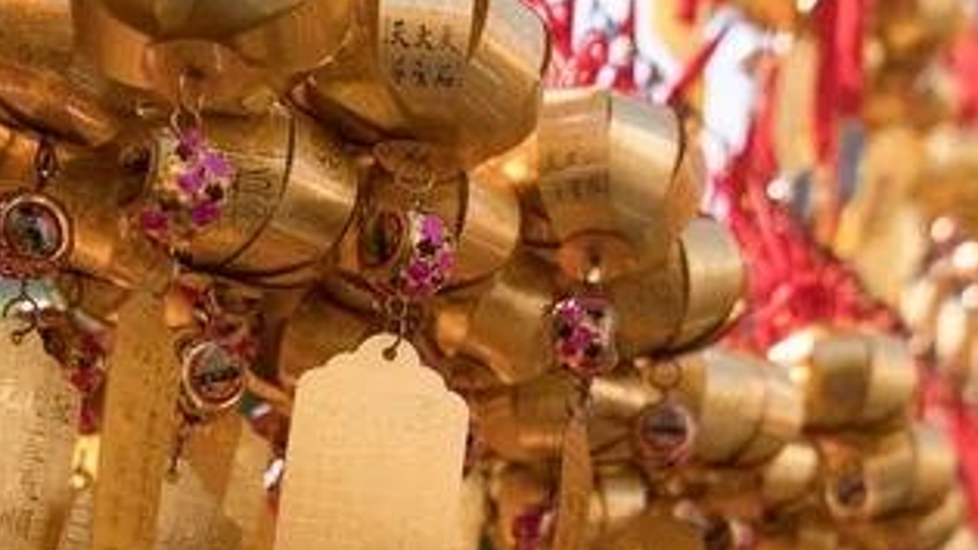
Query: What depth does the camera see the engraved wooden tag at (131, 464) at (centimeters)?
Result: I'd say 45.9 centimeters.
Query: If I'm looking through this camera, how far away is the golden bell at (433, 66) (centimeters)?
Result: That's 46.2 centimeters.
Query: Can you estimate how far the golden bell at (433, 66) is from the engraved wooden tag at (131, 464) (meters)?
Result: Just about 0.082 meters.
